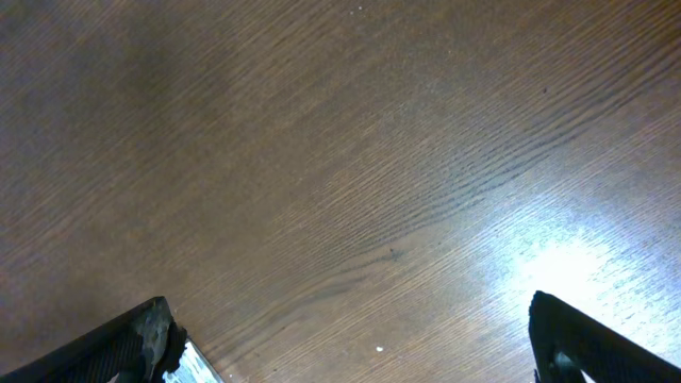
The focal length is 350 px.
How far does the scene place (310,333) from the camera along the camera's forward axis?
0.292m

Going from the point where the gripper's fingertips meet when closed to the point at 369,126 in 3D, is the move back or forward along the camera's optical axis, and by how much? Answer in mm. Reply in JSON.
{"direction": "forward", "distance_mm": 166}

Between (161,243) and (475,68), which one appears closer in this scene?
(475,68)

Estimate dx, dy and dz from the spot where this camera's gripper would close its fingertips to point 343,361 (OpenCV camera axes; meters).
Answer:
(0.005, 0.112, 0.201)

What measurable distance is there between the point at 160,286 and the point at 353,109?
21.7cm

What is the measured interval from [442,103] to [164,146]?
0.216 meters

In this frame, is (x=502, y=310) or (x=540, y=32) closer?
(x=540, y=32)

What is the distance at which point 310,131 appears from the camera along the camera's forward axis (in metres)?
0.263

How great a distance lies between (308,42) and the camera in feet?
0.829

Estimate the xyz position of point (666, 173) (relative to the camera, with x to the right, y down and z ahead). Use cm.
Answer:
(25.0, -1.2, 25.9)

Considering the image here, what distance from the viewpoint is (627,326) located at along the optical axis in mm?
282

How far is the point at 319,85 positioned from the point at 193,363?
0.252 m

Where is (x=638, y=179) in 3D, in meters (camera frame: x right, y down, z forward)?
(0.230, -0.009, 0.261)

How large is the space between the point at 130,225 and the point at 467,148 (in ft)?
0.904

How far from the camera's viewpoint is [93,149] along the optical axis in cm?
27.1

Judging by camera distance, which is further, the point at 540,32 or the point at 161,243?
the point at 161,243

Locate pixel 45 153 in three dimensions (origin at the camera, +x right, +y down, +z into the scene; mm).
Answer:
(-233, -29, 273)

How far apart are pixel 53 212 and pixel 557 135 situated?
403mm

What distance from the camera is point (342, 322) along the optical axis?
290mm

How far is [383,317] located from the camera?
28.8 centimetres

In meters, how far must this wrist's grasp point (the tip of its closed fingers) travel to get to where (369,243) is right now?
0.184

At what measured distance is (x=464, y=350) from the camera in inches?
11.44

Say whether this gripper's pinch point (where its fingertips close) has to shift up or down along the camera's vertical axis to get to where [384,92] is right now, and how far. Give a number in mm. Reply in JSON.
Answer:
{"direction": "up", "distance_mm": 108}

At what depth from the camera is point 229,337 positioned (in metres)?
0.295

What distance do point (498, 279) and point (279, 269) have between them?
0.179 m
